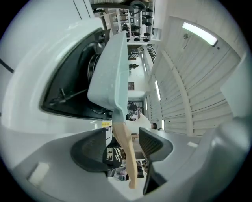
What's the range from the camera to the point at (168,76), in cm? 255.7 cm
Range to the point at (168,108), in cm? 262.5 cm
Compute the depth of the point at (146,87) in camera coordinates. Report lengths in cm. 528.5 cm
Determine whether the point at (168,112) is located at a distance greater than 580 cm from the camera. no
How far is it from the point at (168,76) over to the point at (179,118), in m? 2.100 m
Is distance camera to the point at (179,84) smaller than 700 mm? no
